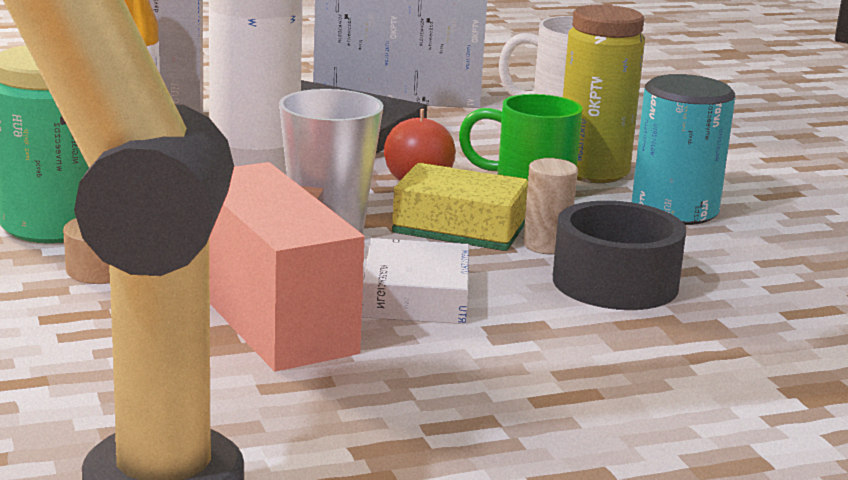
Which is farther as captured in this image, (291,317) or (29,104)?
(29,104)

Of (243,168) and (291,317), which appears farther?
(243,168)

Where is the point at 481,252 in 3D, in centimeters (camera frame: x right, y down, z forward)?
(4.4, 1.0, 111.5)

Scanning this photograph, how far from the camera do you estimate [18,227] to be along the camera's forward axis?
1.081 metres

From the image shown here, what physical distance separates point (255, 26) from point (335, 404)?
388 mm

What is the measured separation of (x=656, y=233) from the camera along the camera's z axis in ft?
3.550

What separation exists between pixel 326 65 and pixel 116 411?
0.764 meters

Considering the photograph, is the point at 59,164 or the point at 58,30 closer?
the point at 58,30

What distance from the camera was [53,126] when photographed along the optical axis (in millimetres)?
1048

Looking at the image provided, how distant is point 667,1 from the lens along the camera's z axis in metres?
1.955

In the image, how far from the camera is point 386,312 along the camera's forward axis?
0.994 m

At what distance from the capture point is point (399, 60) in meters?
1.440

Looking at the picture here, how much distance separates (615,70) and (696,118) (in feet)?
0.346

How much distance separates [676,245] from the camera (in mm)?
1028

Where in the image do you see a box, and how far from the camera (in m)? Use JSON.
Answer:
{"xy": [416, 281], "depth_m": 0.992}

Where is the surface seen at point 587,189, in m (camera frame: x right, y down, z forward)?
(0.143, -0.044, 1.257)

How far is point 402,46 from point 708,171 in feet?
1.277

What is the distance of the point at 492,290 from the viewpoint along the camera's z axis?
3.445ft
